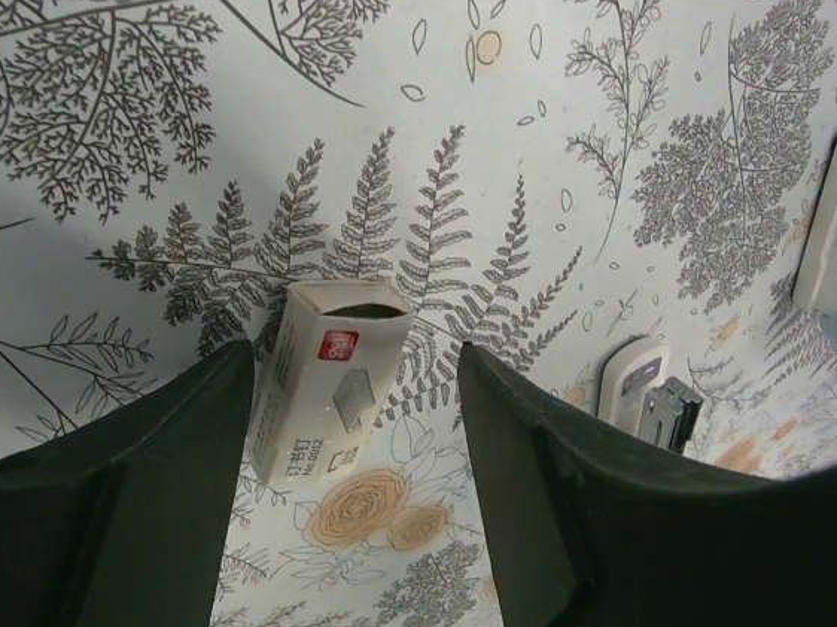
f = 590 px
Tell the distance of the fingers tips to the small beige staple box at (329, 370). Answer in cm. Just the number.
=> 1.0
